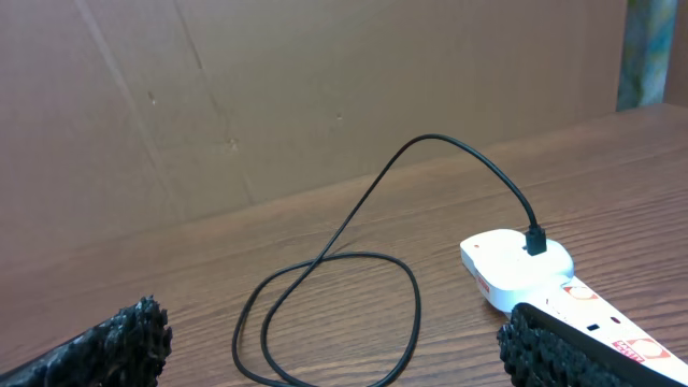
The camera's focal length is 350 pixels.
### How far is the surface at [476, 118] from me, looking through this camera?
600mm.

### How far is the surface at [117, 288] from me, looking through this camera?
509mm.

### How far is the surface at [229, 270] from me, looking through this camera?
478mm.

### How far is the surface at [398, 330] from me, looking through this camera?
315mm.

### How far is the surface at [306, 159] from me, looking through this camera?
622mm.

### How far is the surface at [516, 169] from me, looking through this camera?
516mm.

